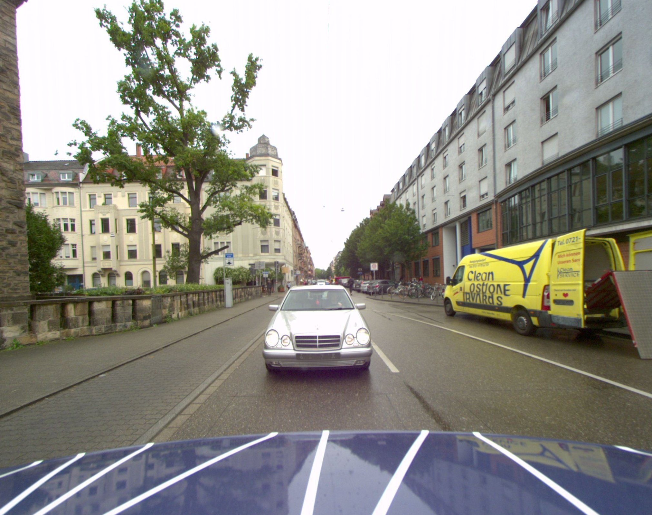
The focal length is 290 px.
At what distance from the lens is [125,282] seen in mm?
40505

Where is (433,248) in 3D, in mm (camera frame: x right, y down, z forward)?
(13604, -1018, 37040)

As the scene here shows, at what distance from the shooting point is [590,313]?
6610mm

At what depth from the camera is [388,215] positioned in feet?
141

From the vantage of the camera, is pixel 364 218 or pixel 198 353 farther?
pixel 364 218

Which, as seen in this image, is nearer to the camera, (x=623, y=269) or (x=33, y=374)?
(x=33, y=374)

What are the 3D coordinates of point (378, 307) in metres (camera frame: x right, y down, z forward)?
(3.14, 2.99, 17.14)

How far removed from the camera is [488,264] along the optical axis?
30.4 feet

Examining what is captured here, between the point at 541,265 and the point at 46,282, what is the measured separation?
18.9 m

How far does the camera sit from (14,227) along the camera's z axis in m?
9.29

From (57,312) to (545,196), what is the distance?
22638mm

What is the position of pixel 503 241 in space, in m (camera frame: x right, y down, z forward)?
(13.42, -1.14, 22.34)

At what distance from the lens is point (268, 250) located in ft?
134

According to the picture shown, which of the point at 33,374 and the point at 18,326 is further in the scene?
the point at 18,326

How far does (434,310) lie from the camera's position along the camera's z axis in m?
15.1

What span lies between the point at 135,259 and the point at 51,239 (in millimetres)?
30816

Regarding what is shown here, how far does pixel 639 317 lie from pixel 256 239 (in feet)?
126

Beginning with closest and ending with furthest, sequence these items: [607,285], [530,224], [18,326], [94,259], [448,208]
1. [607,285]
2. [18,326]
3. [530,224]
4. [448,208]
5. [94,259]

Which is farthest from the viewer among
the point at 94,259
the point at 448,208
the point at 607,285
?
the point at 94,259

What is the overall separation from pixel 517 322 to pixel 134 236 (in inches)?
1811

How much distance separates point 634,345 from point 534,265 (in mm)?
2581

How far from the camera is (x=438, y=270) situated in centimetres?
3590

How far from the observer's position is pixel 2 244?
9031 millimetres
